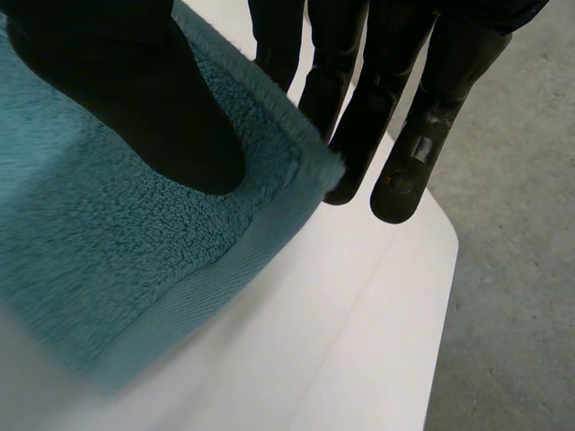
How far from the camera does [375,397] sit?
33.9cm

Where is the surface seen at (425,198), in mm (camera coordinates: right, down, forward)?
(251, -24, 628)

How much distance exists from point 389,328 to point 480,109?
407 millimetres

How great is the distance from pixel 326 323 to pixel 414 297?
178 mm

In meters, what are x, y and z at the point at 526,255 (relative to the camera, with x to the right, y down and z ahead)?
(0.443, 0.079, 0.641)

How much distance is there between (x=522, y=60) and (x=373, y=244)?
373 mm

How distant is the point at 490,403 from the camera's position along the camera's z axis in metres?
0.816

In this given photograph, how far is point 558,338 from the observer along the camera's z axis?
67.7 cm

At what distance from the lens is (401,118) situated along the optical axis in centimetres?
64.1

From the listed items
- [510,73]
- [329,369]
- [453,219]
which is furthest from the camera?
[453,219]

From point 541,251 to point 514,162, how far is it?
175 mm

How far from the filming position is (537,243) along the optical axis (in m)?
0.624

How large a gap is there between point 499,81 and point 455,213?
0.238 metres

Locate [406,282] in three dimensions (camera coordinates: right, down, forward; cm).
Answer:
(15.9, 9.1, 45.9)

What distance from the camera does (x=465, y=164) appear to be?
623mm

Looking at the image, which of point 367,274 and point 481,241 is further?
point 481,241

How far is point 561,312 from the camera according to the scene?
655mm

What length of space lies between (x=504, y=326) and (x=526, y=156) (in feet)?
1.183

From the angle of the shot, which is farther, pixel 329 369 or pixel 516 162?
pixel 516 162

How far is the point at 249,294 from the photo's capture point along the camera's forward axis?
0.289 meters

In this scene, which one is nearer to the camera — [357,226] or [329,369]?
[329,369]

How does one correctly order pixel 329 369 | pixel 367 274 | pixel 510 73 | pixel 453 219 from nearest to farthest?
pixel 329 369 < pixel 367 274 < pixel 510 73 < pixel 453 219

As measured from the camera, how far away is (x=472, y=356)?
788 mm
